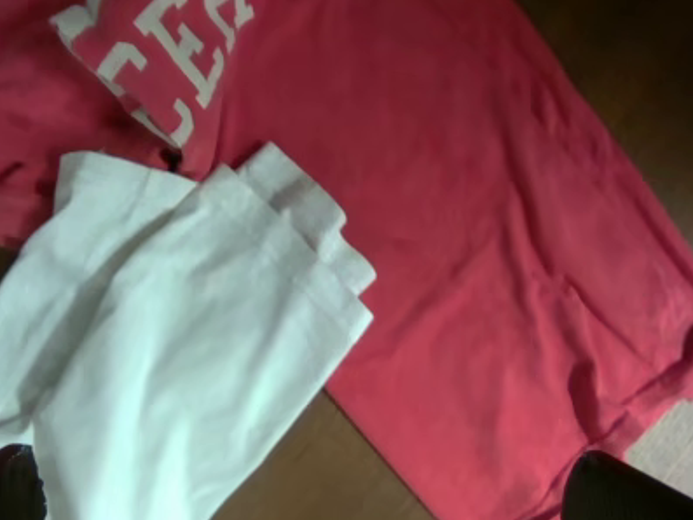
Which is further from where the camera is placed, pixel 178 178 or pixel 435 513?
pixel 435 513

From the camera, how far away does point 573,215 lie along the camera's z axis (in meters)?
0.36

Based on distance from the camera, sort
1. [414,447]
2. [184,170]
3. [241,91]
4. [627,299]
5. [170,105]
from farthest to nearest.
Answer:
[627,299] > [414,447] > [241,91] > [184,170] > [170,105]

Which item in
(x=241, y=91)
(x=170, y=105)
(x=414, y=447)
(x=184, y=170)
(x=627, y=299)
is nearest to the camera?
(x=170, y=105)

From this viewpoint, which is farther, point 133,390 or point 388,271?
point 388,271

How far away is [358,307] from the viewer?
31.2cm

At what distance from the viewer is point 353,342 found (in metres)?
0.31

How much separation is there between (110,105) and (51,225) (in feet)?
0.24

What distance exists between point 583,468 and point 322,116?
0.884ft

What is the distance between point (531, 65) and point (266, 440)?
0.27 m

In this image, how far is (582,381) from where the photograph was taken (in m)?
0.36

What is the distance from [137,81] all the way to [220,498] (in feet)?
0.74

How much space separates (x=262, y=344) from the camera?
30.4 centimetres

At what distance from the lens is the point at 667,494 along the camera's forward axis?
0.08 metres

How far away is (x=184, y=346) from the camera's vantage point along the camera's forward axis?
0.974ft

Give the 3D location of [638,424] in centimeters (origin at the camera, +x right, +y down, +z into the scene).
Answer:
(18.3, 10.4, 36.9)

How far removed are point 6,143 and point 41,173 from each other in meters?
0.02

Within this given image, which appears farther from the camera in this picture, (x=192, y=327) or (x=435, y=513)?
(x=435, y=513)

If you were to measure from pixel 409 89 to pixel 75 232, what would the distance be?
205 millimetres

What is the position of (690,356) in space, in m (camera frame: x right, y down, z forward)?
(0.219, 0.062, 0.376)

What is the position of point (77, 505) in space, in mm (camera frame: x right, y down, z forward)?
(-139, 127, 279)

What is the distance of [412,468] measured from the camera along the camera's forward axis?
0.34m

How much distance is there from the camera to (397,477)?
1.129ft
